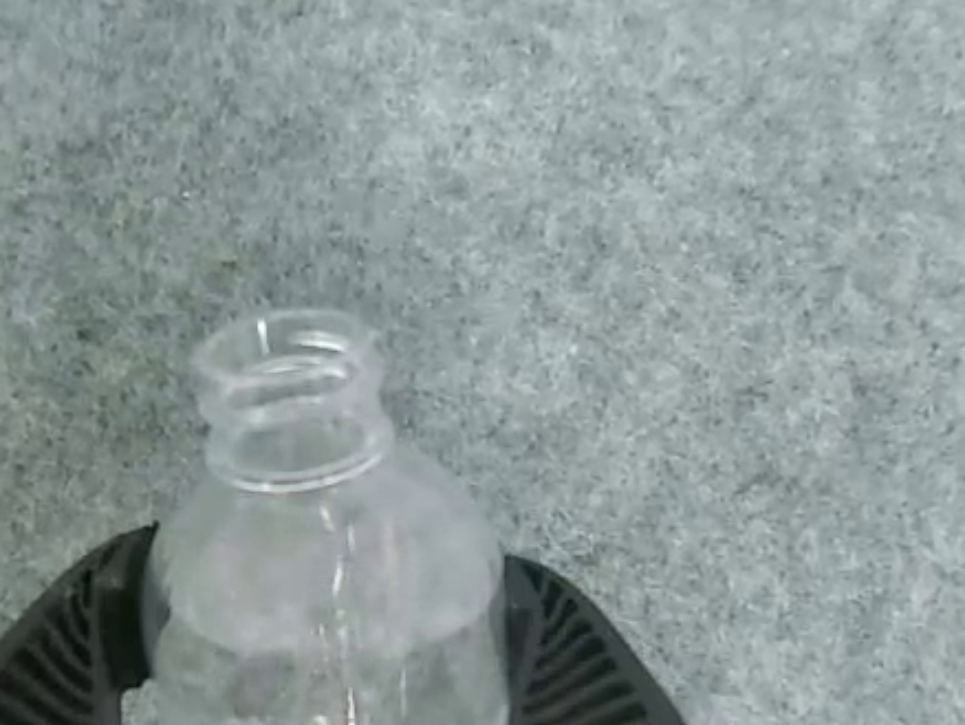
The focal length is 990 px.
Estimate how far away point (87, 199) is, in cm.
18.0
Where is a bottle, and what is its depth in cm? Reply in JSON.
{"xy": [324, 607], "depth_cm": 11.8}
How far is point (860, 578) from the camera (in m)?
0.18
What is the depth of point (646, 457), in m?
0.18
